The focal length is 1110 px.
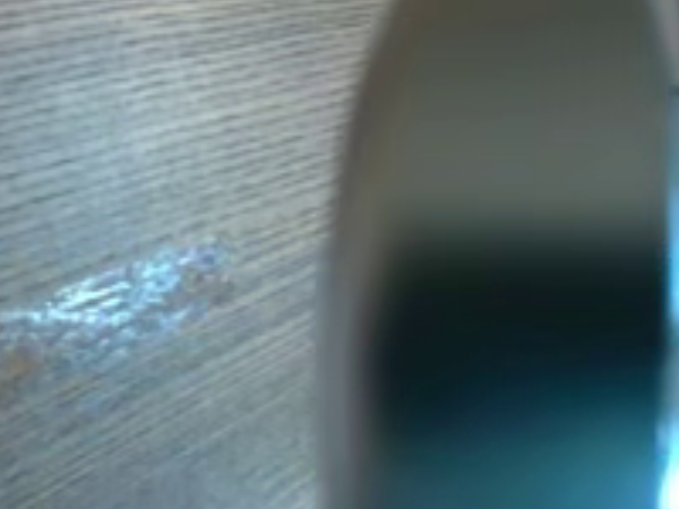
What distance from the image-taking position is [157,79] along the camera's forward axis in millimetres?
249

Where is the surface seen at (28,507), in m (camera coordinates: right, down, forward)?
(-0.057, 0.047, 0.222)

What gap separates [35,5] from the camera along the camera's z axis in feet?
0.74

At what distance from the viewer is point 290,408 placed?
28.0cm

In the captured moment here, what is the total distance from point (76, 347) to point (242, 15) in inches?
3.52

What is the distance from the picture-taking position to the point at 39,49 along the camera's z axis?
0.739 feet

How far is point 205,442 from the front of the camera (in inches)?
10.16

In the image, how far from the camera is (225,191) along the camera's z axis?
0.867 feet

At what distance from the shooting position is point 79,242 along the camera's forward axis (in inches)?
9.15

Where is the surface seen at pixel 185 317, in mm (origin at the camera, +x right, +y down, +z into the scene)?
(-33, 13, 254)

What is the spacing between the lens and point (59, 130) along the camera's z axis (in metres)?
0.23

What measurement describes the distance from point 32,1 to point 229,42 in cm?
5.4

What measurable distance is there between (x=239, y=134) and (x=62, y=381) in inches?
2.85

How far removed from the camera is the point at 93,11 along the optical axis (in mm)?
235

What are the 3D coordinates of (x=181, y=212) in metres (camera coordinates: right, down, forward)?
(-0.034, -0.010, 0.254)
